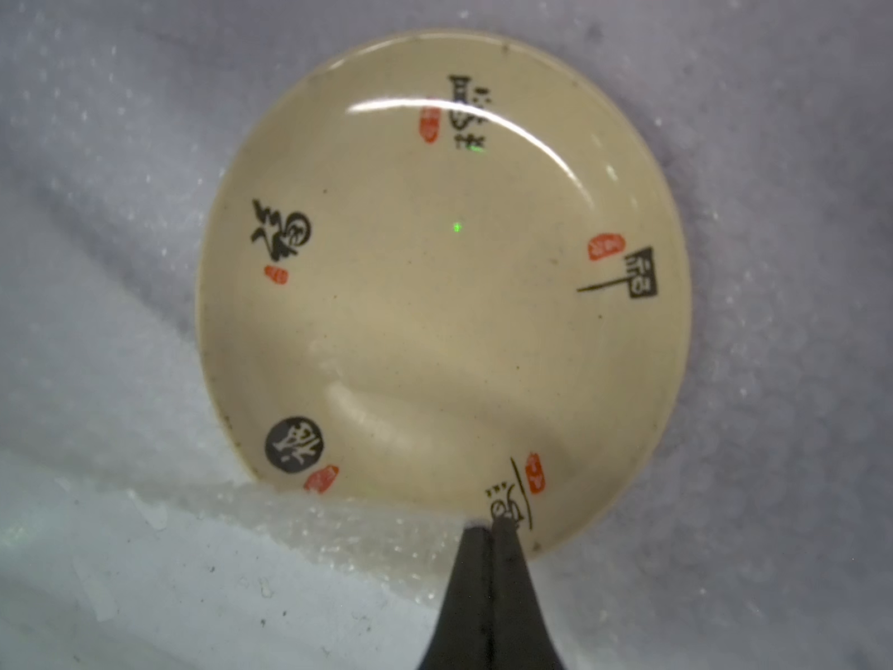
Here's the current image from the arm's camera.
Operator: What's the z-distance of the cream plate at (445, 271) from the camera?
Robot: roughly 0.122 meters
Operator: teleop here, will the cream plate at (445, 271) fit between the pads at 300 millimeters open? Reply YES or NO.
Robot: YES
